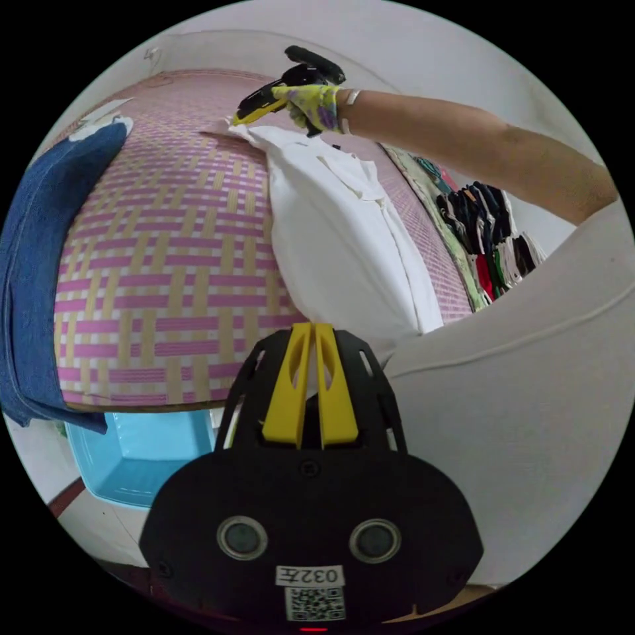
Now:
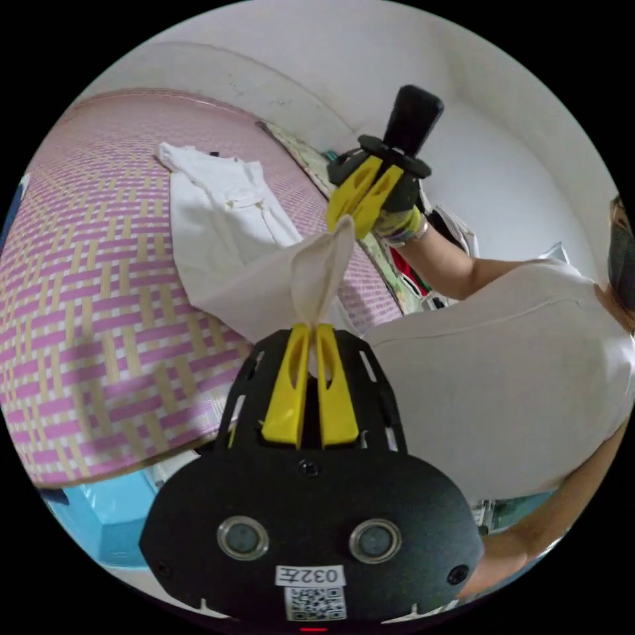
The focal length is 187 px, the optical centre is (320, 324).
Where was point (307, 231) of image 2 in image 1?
[413, 234]
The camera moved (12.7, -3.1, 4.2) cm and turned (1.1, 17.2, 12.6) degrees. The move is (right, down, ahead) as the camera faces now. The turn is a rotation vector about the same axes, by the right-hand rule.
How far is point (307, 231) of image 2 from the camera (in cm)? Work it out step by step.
In image 1: (413, 234)
Lens distortion: too large to triangulate
Depth ≈ 63.5 cm
